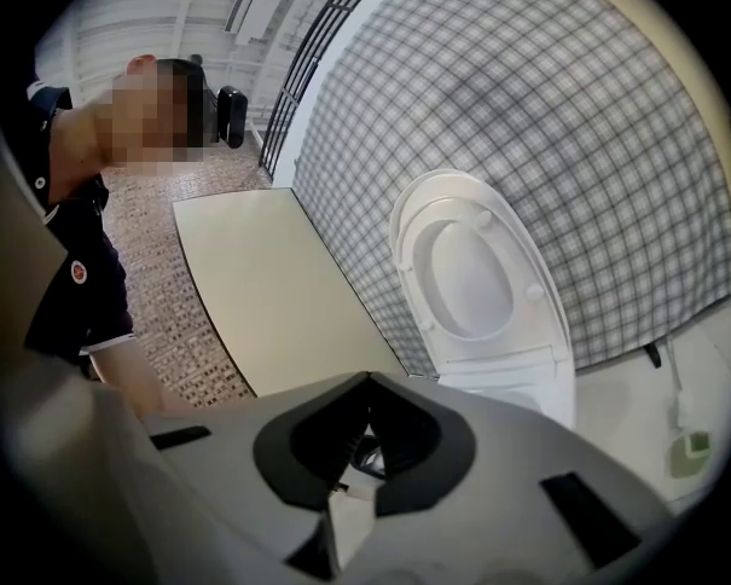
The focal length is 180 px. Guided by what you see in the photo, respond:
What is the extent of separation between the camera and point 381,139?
0.598 metres

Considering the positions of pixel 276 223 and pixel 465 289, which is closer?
pixel 465 289

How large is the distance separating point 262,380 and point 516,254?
1074 mm

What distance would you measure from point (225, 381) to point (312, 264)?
6.115 ft

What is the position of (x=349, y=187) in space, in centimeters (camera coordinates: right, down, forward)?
(-8.1, -53.5, 85.3)

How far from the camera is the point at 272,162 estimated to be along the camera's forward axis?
247.2 cm

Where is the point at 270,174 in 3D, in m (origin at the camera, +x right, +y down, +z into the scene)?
(-1.737, -2.132, 2.735)

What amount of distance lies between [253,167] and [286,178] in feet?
4.778

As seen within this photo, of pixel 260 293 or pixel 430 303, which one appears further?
pixel 260 293

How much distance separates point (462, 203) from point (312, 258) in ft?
3.332

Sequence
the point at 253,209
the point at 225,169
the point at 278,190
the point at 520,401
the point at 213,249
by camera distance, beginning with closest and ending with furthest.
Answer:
the point at 520,401 < the point at 213,249 < the point at 253,209 < the point at 278,190 < the point at 225,169

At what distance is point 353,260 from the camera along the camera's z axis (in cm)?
112.5

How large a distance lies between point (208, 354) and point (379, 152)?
2553mm

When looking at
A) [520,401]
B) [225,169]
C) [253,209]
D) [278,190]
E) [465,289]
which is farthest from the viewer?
[225,169]

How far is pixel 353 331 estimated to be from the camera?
117.8 cm

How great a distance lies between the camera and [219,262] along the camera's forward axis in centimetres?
83.4

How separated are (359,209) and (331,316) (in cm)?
64.9

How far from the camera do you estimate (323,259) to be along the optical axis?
1.231 m

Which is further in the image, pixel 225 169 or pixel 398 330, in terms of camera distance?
pixel 225 169

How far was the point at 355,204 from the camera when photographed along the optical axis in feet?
2.885

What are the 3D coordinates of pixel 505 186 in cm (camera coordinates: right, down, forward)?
(42.0, -31.3, 41.8)

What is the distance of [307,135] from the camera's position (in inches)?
34.42

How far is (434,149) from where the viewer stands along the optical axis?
496 mm
